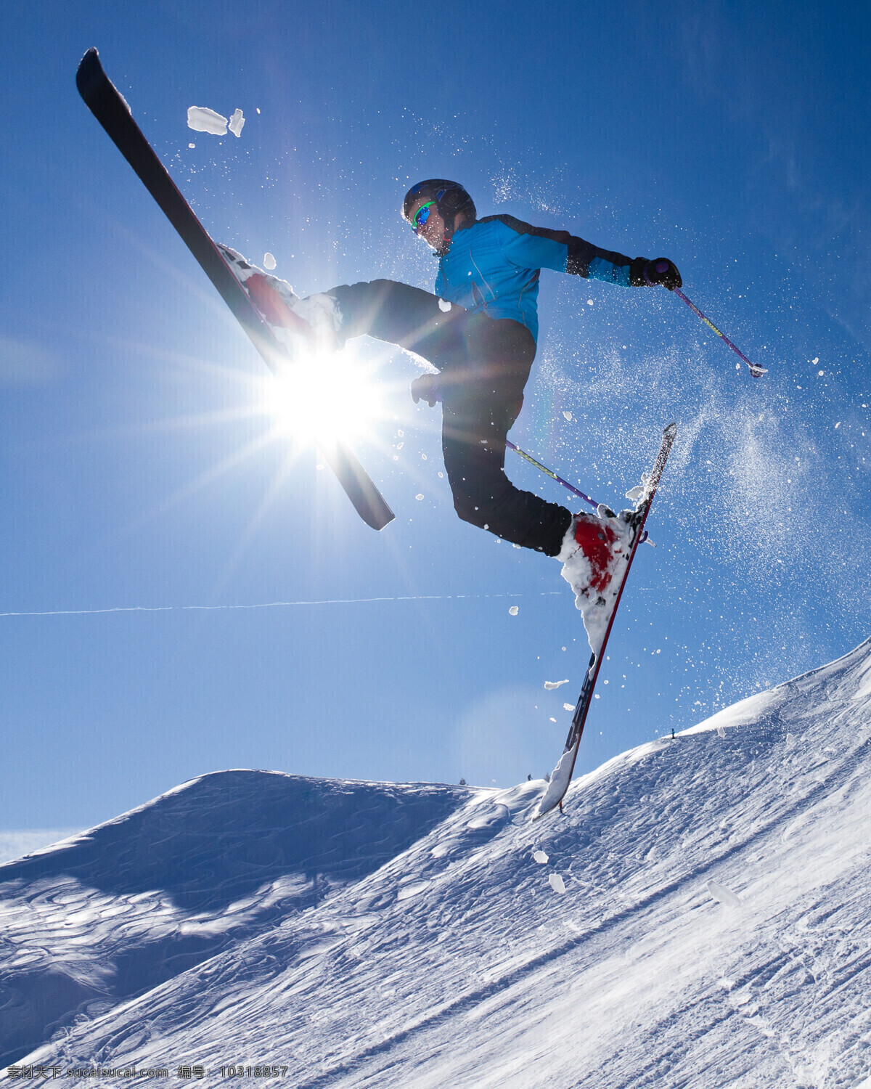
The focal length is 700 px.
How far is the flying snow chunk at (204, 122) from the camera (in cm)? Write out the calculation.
Opposite edges: (186, 115), (226, 125)
Real span ≈ 20.5 cm
Span in pixels = √((226 − 186)² + (125 − 115)²) = 41 px
Depth = focal length × real span / span in pixels = 700 × 20.5 / 41 = 350.0 cm
